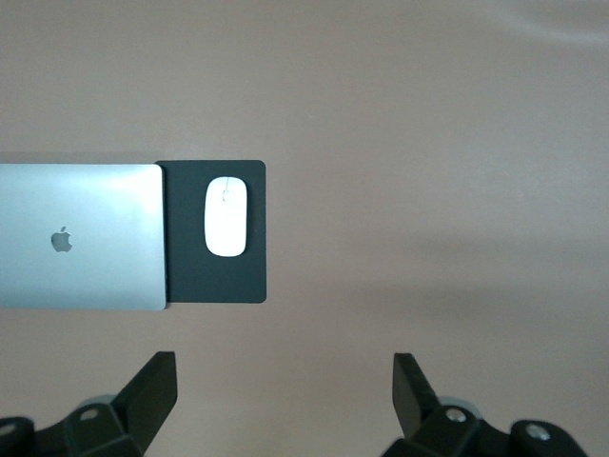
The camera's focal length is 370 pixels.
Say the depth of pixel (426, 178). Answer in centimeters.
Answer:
approx. 52.5 centimeters
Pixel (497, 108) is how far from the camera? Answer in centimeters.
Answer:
approx. 51.5 centimeters
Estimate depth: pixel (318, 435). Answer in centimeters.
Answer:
approx. 55.9 centimeters
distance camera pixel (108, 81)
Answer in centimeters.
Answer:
approx. 51.7 centimeters
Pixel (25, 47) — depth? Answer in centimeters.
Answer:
approx. 51.4 centimeters
